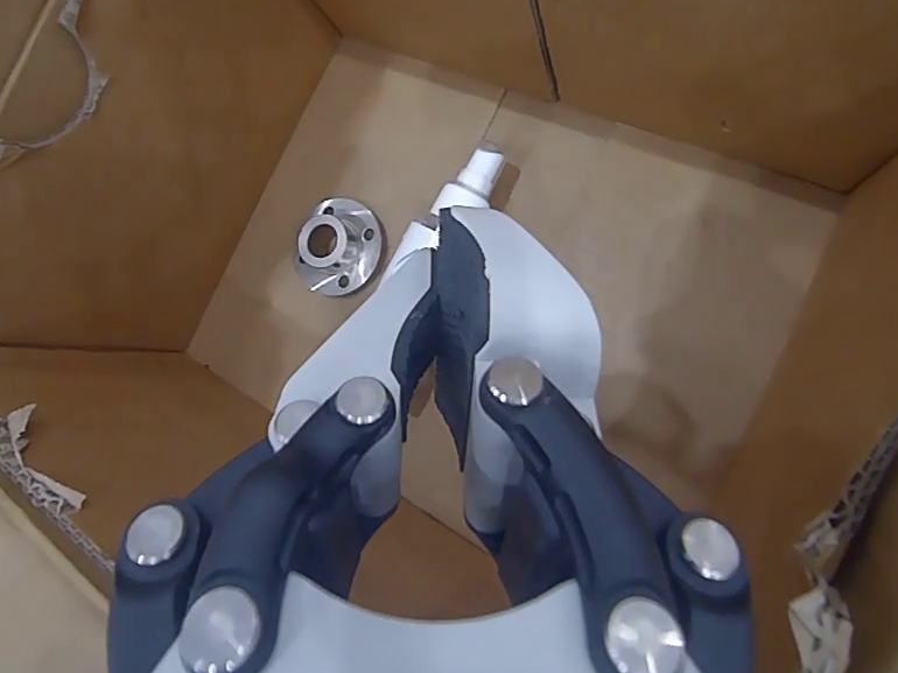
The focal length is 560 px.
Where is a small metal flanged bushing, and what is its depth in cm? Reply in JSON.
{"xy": [339, 246], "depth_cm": 29.2}
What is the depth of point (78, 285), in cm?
25.4
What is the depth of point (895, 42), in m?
0.14
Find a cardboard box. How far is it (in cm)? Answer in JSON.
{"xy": [795, 23], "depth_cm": 15.7}
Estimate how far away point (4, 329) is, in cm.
23.0
